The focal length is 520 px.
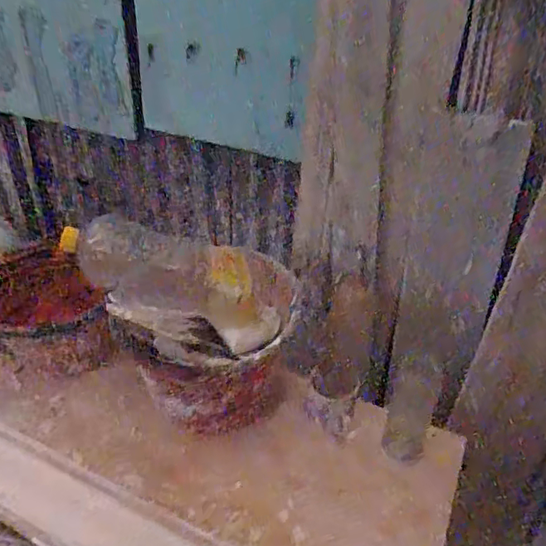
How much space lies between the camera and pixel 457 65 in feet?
2.335

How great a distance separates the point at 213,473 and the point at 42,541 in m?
0.238

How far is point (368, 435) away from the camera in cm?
81.8

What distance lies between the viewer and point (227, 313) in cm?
83.5

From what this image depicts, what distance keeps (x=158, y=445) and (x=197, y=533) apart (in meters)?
0.169

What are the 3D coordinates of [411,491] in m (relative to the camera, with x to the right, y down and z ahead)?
(0.207, 0.328, 0.773)

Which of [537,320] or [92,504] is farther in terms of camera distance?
[537,320]

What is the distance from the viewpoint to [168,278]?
82.3cm

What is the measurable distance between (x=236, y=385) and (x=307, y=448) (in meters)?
0.146

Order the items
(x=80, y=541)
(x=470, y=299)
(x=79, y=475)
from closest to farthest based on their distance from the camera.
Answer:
(x=80, y=541)
(x=79, y=475)
(x=470, y=299)

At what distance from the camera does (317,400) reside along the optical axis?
818 millimetres

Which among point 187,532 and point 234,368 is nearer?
point 187,532

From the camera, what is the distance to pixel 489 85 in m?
0.727

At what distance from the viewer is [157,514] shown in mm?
664

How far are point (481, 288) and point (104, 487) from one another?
65.8cm

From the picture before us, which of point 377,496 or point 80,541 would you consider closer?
point 80,541

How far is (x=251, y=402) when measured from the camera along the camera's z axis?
2.638 feet

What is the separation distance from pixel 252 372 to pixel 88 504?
0.943 feet

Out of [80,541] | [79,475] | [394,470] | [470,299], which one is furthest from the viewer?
[470,299]

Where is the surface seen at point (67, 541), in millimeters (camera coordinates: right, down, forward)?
(-260, 340, 654)

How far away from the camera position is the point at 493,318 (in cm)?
86.3

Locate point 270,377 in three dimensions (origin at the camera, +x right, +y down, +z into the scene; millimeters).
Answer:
(-3, 162, 804)

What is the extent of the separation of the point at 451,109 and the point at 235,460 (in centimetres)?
61.1
